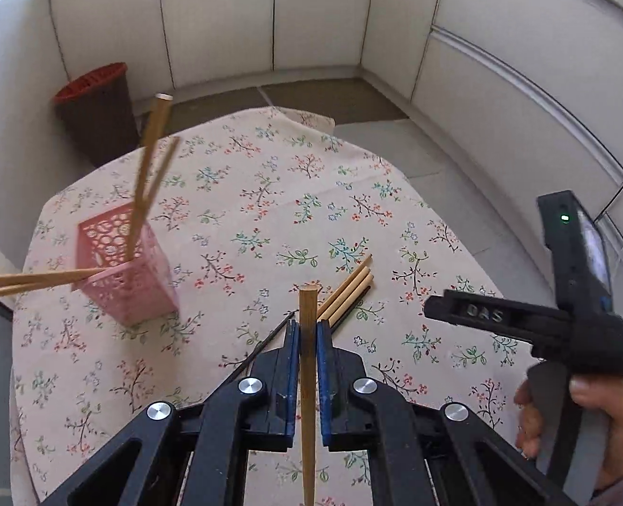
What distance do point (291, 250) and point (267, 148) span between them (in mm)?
192

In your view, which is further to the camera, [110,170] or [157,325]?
[110,170]

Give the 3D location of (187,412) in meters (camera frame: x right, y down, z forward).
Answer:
(-0.036, 0.046, 0.070)

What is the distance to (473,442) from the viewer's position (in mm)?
52

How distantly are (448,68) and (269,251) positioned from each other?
0.838 meters

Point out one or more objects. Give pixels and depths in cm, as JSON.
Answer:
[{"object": "pink basket", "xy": [124, 269], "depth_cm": 19.2}]

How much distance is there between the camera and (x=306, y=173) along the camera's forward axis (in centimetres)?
40.9

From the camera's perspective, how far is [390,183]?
40.5 centimetres

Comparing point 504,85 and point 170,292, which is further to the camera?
point 504,85

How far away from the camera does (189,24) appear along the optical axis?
73.2 cm

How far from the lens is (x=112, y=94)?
0.625 metres

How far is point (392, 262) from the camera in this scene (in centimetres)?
33.1

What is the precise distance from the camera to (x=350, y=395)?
0.245ft

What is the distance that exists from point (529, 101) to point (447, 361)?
26.69 inches

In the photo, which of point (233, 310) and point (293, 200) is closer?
point (233, 310)

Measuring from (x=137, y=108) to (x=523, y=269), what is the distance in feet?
4.750

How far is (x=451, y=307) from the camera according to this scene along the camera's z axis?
16.5 centimetres

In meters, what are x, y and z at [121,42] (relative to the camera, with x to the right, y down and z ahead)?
(-0.662, -0.740, 0.661)
